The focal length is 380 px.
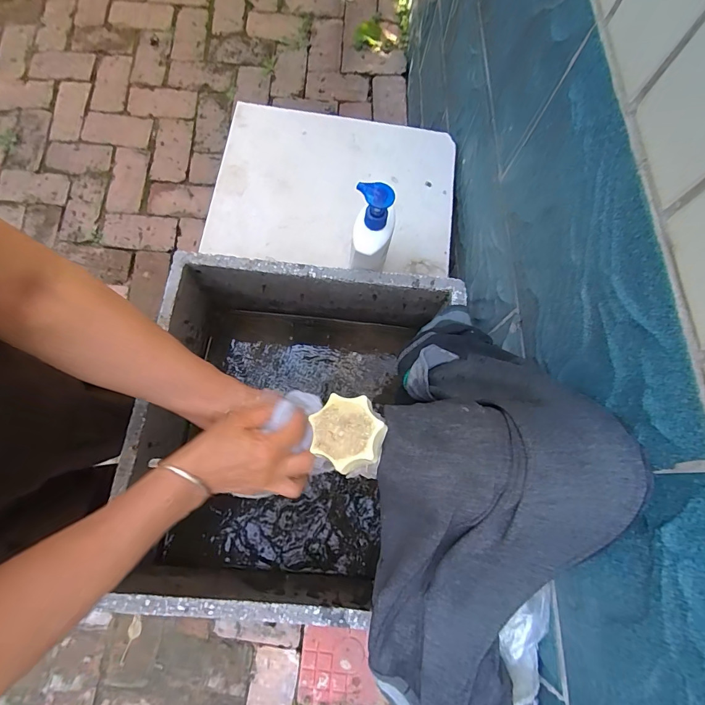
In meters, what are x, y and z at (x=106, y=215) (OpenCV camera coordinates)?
(-0.817, -0.454, 1.265)

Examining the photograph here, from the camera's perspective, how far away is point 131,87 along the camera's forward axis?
4.326ft

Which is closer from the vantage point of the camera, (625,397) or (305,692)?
(625,397)

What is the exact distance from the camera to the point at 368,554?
1.871 feet

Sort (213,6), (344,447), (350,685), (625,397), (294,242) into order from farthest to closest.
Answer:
(213,6)
(350,685)
(294,242)
(625,397)
(344,447)

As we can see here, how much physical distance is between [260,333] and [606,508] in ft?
1.854

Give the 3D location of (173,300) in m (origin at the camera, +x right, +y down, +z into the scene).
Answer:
(-0.249, -0.073, 0.530)

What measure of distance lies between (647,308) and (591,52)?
0.261m

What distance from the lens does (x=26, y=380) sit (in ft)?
1.419

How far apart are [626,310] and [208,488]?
386 mm

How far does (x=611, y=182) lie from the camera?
0.319m

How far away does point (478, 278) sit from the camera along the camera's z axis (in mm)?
595

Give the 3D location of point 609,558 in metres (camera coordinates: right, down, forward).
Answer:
(0.197, 0.158, 0.292)

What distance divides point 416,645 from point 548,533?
0.688 ft

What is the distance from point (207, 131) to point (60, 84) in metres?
0.541

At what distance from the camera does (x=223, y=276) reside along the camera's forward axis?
562mm

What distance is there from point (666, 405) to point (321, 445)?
234 mm

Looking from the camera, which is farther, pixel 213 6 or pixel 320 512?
pixel 213 6

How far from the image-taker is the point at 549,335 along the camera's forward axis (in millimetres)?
393

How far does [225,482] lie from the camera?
0.363 meters

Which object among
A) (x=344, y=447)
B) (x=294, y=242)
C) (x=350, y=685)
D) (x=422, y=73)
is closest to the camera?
(x=344, y=447)

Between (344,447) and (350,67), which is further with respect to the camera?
(350,67)

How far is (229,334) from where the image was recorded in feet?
2.237
